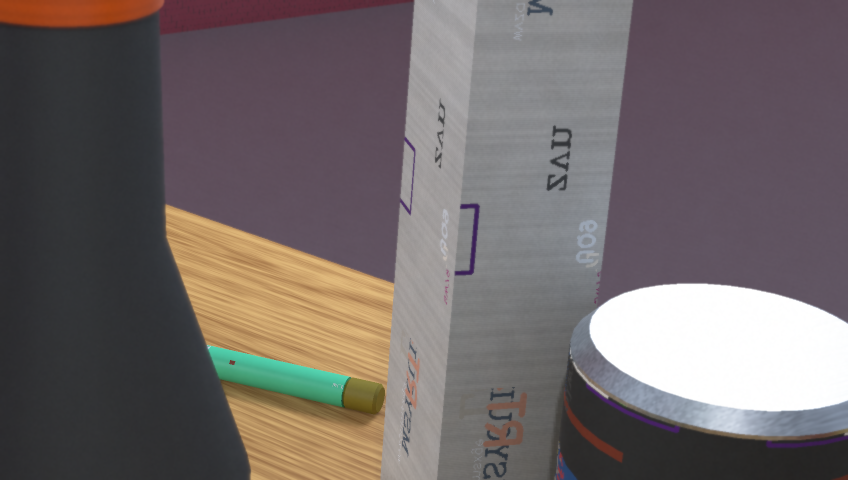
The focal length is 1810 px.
point x=511, y=231 distance from viewpoint (metres) = 0.44
point-to-point distance point x=388, y=86–point x=625, y=282 (metres) = 0.86
point x=625, y=282 farther than point x=455, y=465 by (metres) = 1.94
